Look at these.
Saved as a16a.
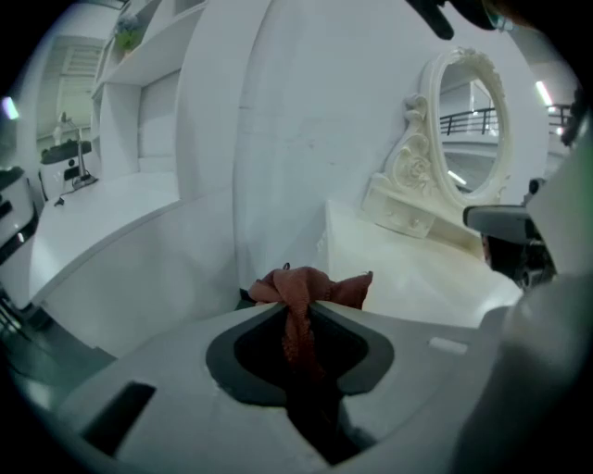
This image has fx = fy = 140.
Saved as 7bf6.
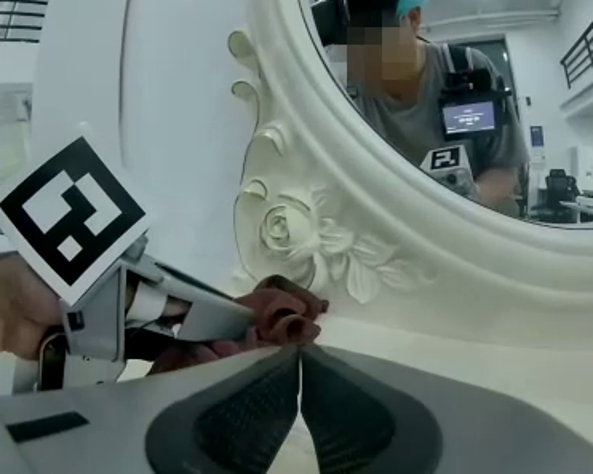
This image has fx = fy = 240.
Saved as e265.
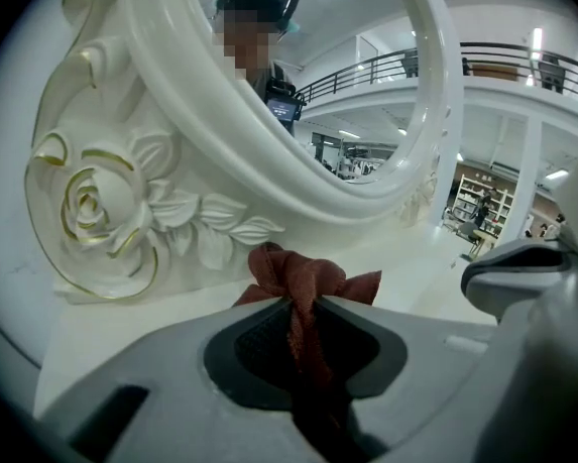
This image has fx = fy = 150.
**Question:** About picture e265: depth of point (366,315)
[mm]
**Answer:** 75

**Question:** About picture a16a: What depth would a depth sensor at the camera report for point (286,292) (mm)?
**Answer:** 113

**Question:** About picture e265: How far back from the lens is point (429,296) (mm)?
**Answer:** 140

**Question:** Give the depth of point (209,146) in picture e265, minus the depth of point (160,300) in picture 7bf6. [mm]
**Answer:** -53

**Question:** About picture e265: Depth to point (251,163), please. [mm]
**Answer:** 90

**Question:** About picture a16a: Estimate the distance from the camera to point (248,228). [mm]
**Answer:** 545

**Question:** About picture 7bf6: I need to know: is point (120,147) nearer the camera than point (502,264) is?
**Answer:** no

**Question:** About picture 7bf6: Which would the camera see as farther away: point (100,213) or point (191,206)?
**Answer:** point (191,206)

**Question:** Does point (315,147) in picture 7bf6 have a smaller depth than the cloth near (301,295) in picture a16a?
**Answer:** no

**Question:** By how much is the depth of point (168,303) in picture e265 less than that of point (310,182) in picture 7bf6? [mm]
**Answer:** 105

